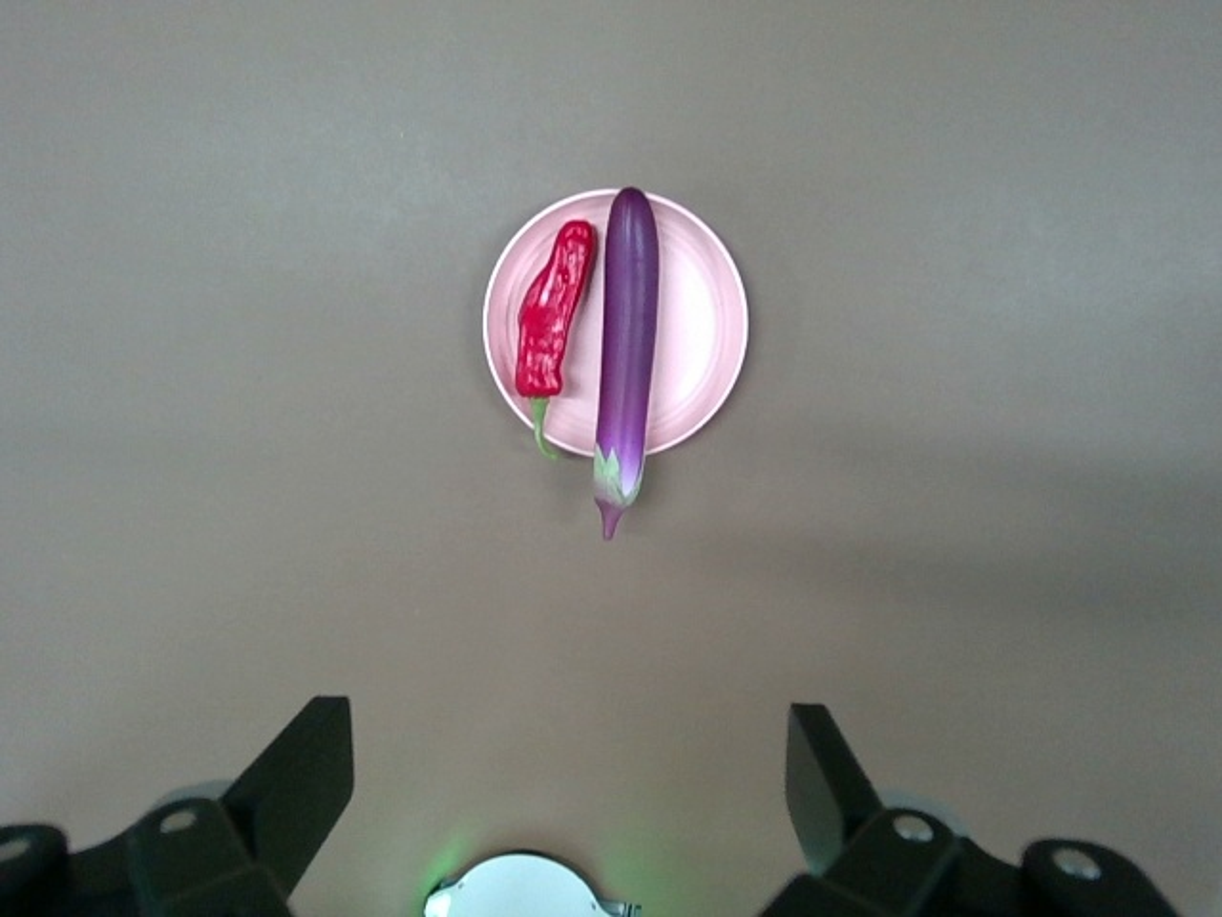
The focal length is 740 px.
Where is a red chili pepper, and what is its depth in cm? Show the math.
Pixel: (554, 297)
Endpoints: (533, 411), (569, 221)
Apparent size = √((569 - 533)² + (411 - 221)²) = 193 px
Real size ≈ 14.2 cm
Distance = focal length · real size / apparent size = 740 · 14.2 / 193 = 54.4 cm
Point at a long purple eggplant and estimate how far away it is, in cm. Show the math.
Pixel: (631, 295)
Endpoints: (619, 519), (636, 189)
Apparent size = √((636 - 619)² + (519 - 189)²) = 330 px
Real size ≈ 23.6 cm
Distance = focal length · real size / apparent size = 740 · 23.6 / 330 = 52.9 cm
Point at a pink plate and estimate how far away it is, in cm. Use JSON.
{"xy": [701, 297], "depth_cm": 55.8}
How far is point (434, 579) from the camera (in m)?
0.630
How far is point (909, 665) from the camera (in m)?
0.624
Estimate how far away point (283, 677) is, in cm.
65.9
